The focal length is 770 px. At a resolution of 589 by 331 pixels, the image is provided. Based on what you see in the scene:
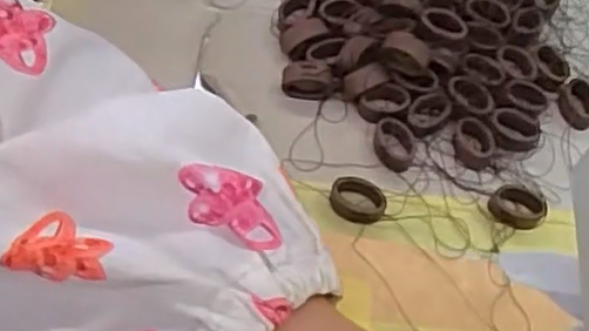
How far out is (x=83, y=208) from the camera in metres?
0.227

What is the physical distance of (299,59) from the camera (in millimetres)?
328

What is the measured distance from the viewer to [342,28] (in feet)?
1.089

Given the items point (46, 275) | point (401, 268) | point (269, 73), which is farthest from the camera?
point (269, 73)

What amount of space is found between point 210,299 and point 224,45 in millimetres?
155

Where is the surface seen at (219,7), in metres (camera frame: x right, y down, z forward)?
(-0.034, -0.071, 0.350)

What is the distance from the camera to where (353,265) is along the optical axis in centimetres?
28.8

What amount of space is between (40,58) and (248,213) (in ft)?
0.283

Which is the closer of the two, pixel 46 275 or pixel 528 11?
pixel 46 275

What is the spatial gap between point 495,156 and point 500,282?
0.055m

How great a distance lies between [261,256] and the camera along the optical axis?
0.223 metres

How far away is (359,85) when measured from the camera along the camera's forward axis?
31.7cm

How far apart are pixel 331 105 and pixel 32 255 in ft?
0.489

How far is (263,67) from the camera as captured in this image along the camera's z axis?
0.332 metres

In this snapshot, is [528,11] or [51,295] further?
[528,11]

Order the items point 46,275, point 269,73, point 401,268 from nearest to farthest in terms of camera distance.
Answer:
point 46,275 < point 401,268 < point 269,73

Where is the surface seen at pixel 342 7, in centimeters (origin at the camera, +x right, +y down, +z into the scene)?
(2.1, -6.9, 33.8)

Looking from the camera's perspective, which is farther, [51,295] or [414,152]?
[414,152]

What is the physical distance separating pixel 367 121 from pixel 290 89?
3.5cm

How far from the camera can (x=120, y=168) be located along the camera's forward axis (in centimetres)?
22.1

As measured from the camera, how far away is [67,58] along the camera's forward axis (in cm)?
25.6

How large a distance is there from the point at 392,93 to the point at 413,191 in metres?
0.046

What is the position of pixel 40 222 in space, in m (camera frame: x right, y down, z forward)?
(-0.074, 0.017, 0.226)
